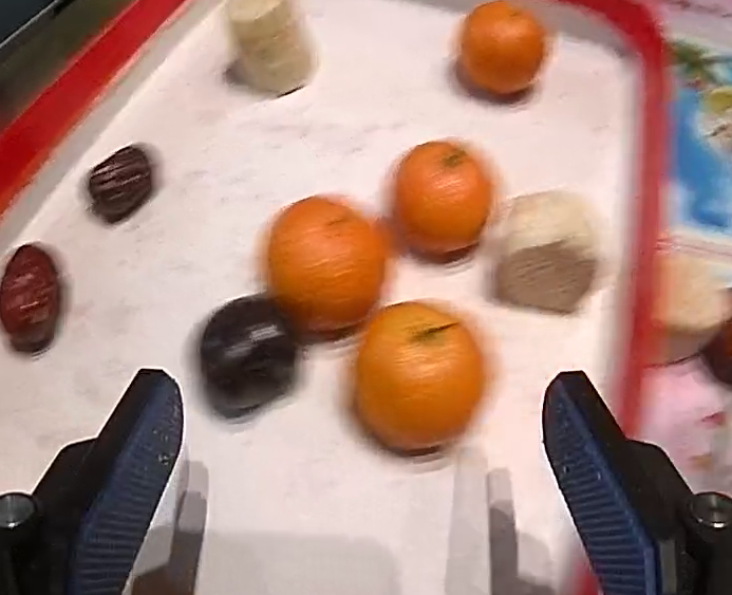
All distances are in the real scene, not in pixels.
What is the direct line distance between the spot at (686, 52) and the spot at (564, 218)? ~17.0 cm
Depth to the spot at (251, 461), please. ~16.5 cm
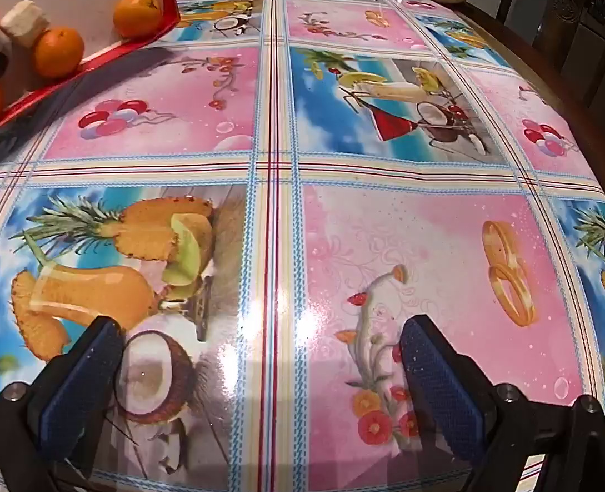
What is the direct line distance between the spot at (165, 10) and the spot at (434, 415)? ~28.6 cm
Depth to the spot at (154, 490), please. ~8.0 cm
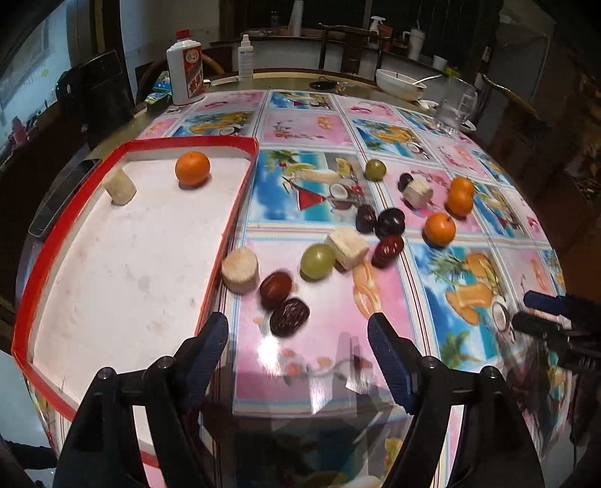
What is the direct line distance between the spot at (299, 431) and the spot at (317, 115)? ~42.8 cm
Depth to the spot at (363, 262), please. ~18.4 cm
